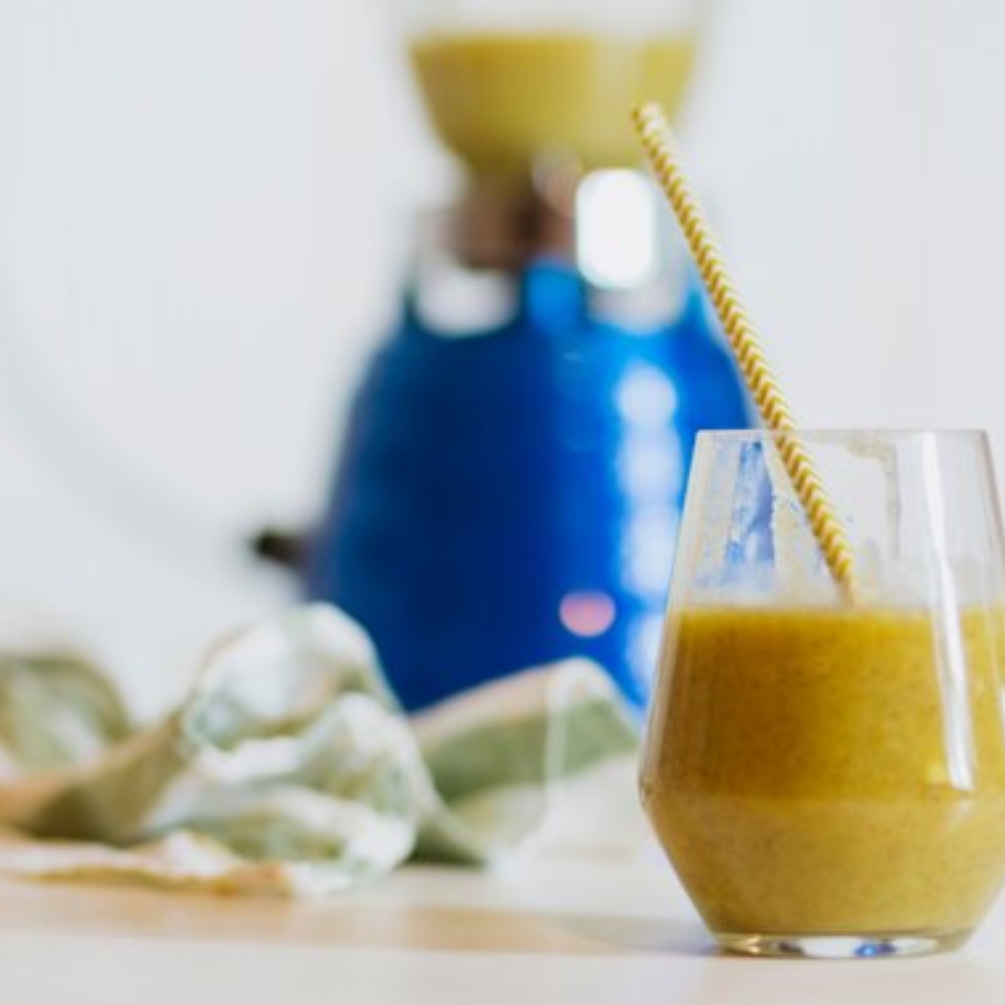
Set the gripper width for the striped straw at [746, 348]: how wide is it in mm? Leave out the unit.
=> 6
Estimate depth: the striped straw at [746, 348]. Answer in mm. Leave out the unit.
=> 935
What is the depth value of the drinking glass in mm? Leave out the unit.
=> 912
